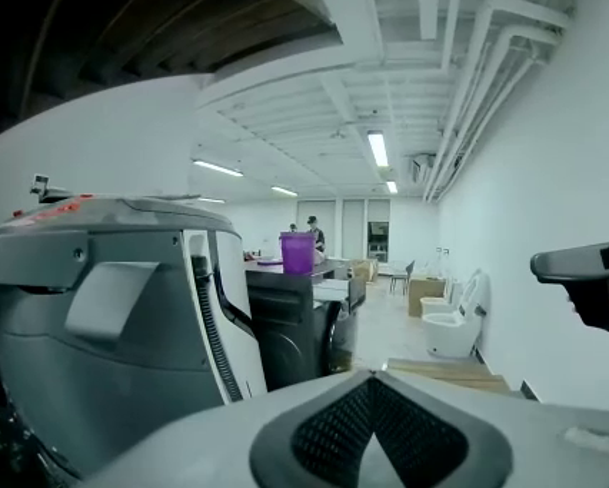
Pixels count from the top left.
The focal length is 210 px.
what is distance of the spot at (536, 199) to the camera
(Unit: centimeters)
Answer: 87.8cm
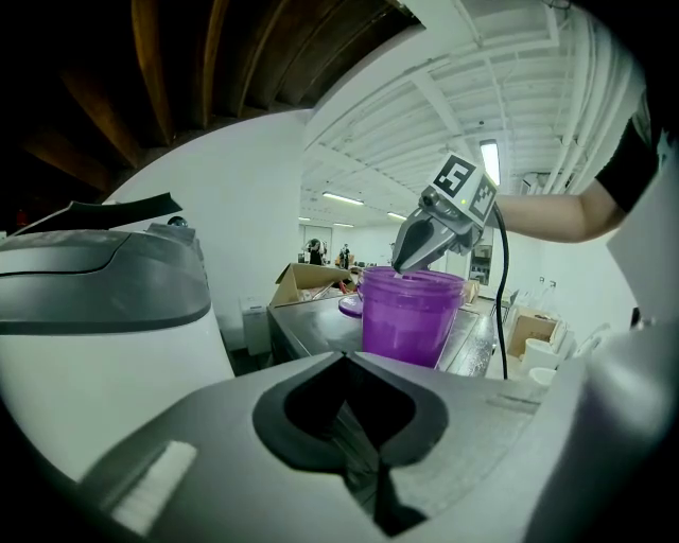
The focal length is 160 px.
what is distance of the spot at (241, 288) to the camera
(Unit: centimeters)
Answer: 116.6cm
